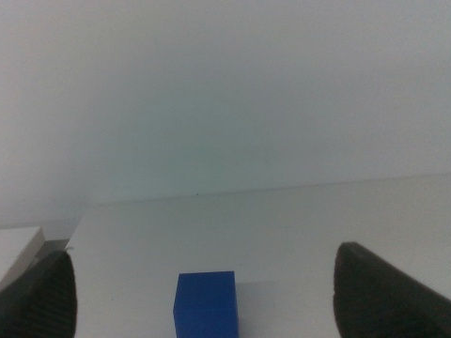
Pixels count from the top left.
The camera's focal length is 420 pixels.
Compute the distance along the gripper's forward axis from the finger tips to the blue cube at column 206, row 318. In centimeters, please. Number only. 17.4
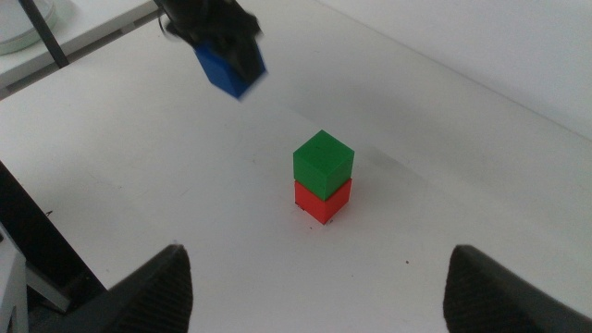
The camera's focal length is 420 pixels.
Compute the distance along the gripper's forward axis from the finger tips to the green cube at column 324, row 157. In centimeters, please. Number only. 33.3
